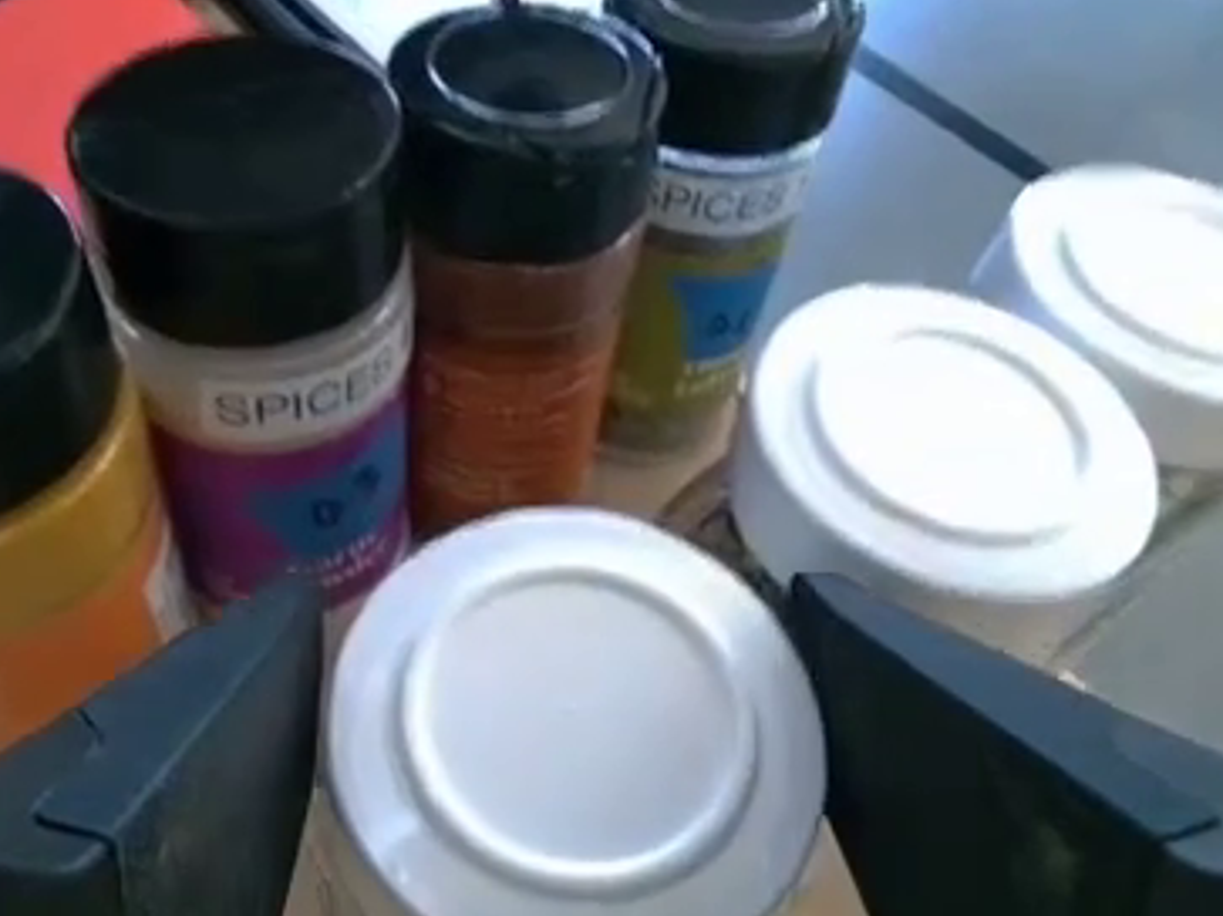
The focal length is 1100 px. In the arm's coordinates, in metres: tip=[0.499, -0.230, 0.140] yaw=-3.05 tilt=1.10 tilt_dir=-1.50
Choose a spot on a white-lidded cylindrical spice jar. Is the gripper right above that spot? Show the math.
White-lidded cylindrical spice jar: pixel (547, 725)
Going straight down, the gripper lands at: (564, 616)
Offset right in the picture ≈ -0.004 m
Offset up in the picture ≈ -0.017 m
Picture right, in the arm's axes = (cos(yaw), sin(yaw)) = (cos(-3.05), sin(-3.05)) = (-0.996, -0.091)
Picture up, in the arm's axes = (-sin(yaw), cos(yaw)) = (0.091, -0.996)
Move = offset right · picture right + offset up · picture up = -0.004 · (-0.996, -0.091) + (-0.017) · (0.091, -0.996) = (0.002, 0.017) m
Goal = tip + move = (0.499, -0.230) + (0.002, 0.017) = (0.501, -0.213) m
Distance to move = √(0.002² + 0.017²) = 0.017 m
Lined up (within 0.02 m)? 0.017 < 0.02, so yes
